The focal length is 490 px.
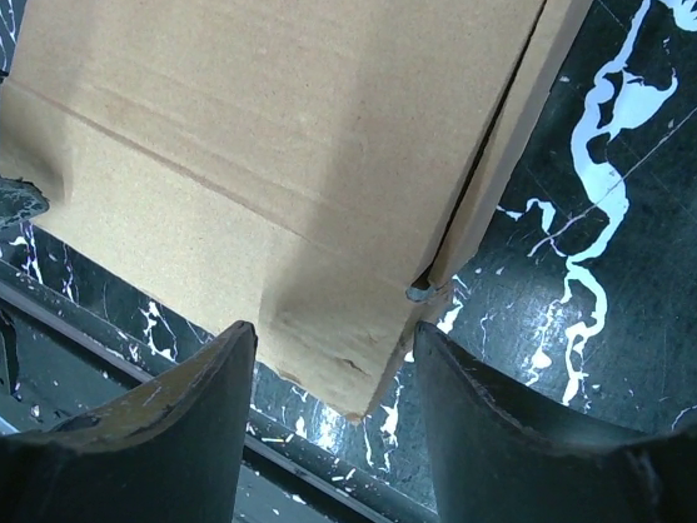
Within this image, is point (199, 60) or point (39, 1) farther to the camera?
point (39, 1)

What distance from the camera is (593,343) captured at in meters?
0.183

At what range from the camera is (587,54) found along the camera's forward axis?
0.160m

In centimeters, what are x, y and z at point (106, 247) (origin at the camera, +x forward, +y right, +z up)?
(18.1, -9.0, 0.5)

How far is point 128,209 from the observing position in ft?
0.560

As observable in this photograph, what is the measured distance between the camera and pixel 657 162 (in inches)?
6.25

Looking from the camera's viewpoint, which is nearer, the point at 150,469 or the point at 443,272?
the point at 150,469

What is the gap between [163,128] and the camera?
15.7 cm

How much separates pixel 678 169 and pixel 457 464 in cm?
12.5

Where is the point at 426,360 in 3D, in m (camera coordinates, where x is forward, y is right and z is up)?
(0.128, 0.020, -0.026)

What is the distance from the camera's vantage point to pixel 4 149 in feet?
0.629

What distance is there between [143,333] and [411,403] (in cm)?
18.0

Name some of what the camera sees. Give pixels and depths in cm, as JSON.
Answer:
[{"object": "box", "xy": [275, 116], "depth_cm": 14.2}]

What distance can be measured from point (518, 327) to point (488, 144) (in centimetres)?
9.6

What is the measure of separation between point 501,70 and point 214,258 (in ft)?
0.329

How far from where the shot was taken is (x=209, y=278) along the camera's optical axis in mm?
163

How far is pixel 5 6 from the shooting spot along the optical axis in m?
0.283
